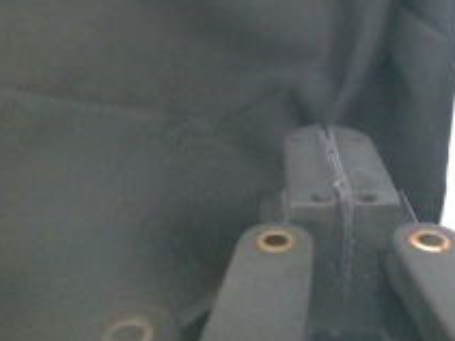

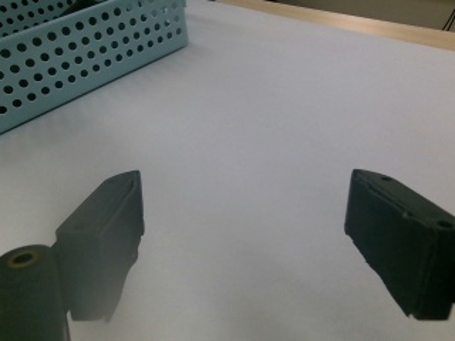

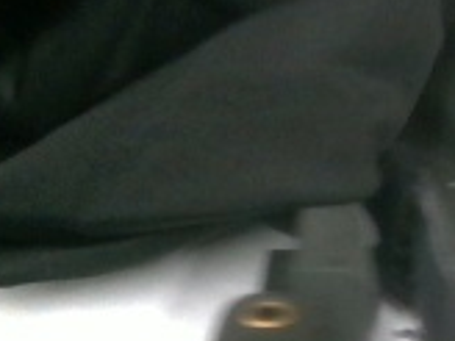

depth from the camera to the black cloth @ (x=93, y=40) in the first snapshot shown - 18.3 centimeters
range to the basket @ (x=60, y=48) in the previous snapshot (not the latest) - 30.6 centimeters
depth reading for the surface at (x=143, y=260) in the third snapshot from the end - 16.5 centimeters
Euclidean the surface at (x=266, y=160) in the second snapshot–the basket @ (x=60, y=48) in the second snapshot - 23.9 centimeters
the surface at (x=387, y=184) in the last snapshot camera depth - 9.5 centimeters
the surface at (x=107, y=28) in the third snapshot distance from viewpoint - 9.6 centimeters
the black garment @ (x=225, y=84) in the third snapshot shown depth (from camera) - 9.4 centimeters
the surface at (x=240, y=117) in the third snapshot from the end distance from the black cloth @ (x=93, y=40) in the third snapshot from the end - 6.5 centimeters
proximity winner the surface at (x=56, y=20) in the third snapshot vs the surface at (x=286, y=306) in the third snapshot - The surface at (x=286, y=306) in the third snapshot
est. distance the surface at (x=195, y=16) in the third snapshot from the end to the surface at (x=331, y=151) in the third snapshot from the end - 10.3 centimeters
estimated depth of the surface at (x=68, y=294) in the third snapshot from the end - 16.0 centimeters
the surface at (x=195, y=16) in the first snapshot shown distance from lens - 17.8 centimeters
